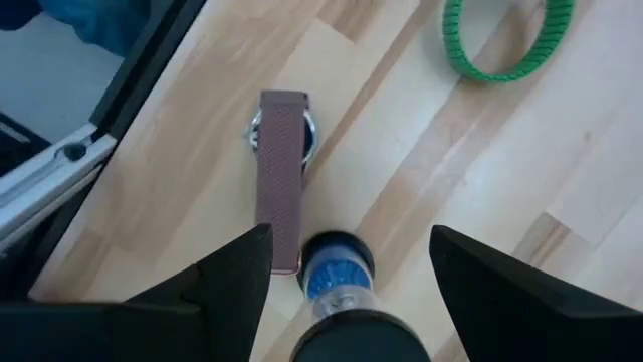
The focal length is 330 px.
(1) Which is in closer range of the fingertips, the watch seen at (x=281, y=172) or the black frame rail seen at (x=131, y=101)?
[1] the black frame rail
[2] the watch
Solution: 2
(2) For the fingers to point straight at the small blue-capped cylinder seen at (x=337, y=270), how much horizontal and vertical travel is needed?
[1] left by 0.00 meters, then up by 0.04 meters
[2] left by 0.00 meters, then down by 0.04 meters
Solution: 2
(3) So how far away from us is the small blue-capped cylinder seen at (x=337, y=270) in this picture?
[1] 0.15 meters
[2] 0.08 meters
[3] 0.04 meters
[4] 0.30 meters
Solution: 1
